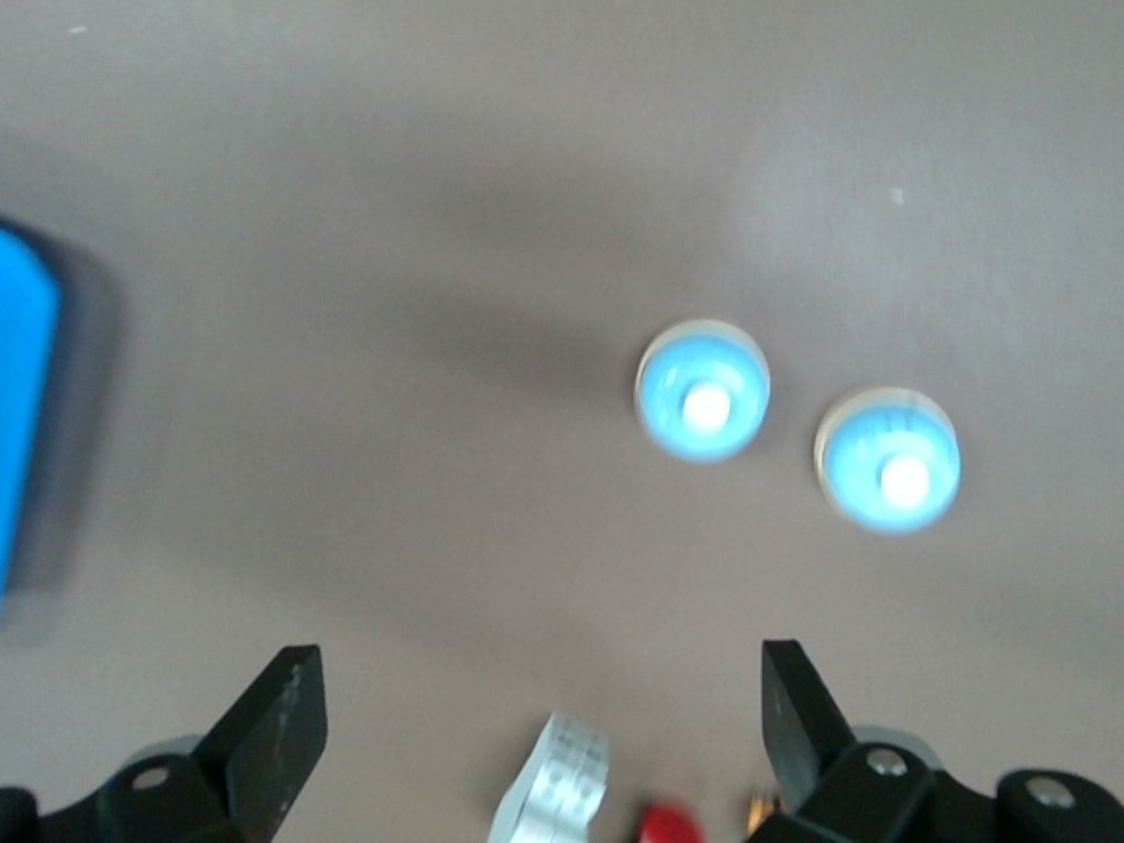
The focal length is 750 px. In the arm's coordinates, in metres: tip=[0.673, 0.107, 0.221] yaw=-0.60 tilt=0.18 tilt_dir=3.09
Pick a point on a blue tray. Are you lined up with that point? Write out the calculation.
Blue tray: pixel (16, 293)
Spot straight below the gripper: (631, 413)
Error right in the image ≈ -0.337 m
Error up in the image ≈ 0.062 m
Image right, in the arm's axes = (cos(yaw), sin(yaw)) = (cos(-0.60), sin(-0.60)) = (0.825, -0.565)
Image up, in the arm's axes = (-sin(yaw), cos(yaw)) = (0.565, 0.825)
Move = error right * image right + error up * image up = -0.337 * (0.825, -0.565) + 0.062 * (0.565, 0.825) = (-0.243, 0.242) m
Target = tip + move = (0.673, 0.107) + (-0.243, 0.242) = (0.430, 0.349) m
Distance to move = sqrt((-0.243)^2 + 0.242^2) = 0.343 m
Lined up (within 0.02 m)? 0.343 >= 0.02, so no
